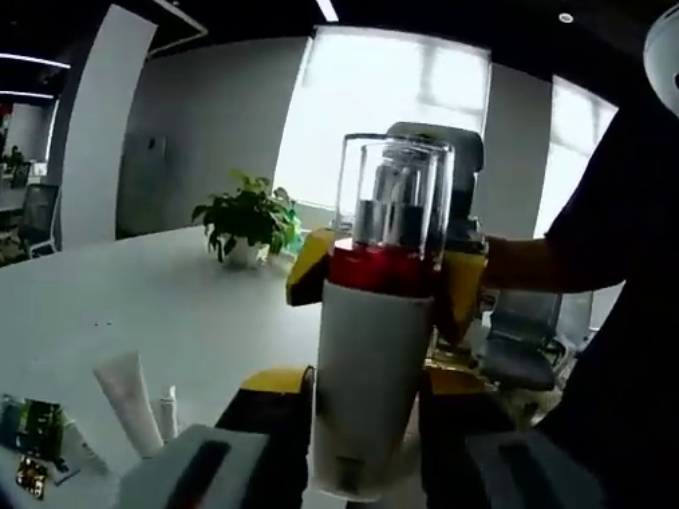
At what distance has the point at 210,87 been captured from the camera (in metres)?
2.513

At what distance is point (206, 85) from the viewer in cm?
251.6

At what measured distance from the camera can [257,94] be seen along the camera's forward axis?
7.993 ft

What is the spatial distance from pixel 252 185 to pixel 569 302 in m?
1.956

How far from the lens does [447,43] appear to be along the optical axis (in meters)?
1.937

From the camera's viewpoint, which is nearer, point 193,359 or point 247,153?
point 193,359

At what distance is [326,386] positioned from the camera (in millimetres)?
91

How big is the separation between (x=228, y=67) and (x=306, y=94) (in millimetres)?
1045

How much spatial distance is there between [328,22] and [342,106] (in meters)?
0.990

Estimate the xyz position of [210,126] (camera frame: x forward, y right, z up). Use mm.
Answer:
(2586, -1408, 1342)

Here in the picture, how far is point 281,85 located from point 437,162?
2880 mm

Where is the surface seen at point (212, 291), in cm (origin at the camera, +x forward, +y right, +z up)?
(79.8, -39.0, -11.5)

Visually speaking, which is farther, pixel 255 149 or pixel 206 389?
pixel 255 149

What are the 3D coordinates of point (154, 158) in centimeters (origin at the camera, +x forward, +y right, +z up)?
(274.7, -226.9, 111.3)

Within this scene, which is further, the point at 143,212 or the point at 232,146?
the point at 143,212

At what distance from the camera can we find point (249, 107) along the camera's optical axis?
2.474 metres

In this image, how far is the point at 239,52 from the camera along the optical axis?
2385 mm

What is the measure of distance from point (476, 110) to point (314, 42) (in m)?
1.744

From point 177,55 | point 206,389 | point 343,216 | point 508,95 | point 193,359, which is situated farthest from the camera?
point 177,55

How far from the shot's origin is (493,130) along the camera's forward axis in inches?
79.53

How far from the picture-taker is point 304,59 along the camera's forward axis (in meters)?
2.301

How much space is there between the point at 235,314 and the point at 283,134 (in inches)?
86.23

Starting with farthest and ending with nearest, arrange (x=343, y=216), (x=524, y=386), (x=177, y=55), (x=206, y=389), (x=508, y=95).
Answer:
(x=177, y=55)
(x=508, y=95)
(x=524, y=386)
(x=206, y=389)
(x=343, y=216)
